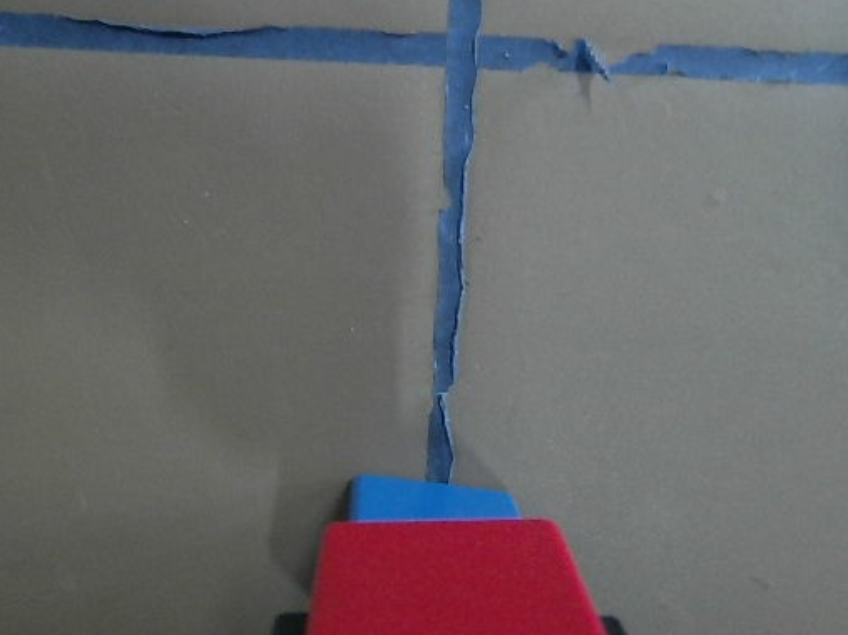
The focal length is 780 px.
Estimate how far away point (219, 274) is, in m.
0.23
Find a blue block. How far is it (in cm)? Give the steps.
Position in the image: (434, 498)
Endpoints: (348, 498), (512, 498)
Span in the image = 512 - 348 = 164 px
Actual span ≈ 5.1 cm
Distance = focal length · actual span / span in the image = 780 · 5.1 / 164 = 24.3 cm
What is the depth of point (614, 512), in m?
0.25
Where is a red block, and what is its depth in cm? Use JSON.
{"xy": [450, 579], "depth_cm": 15.2}
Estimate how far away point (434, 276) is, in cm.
23.8
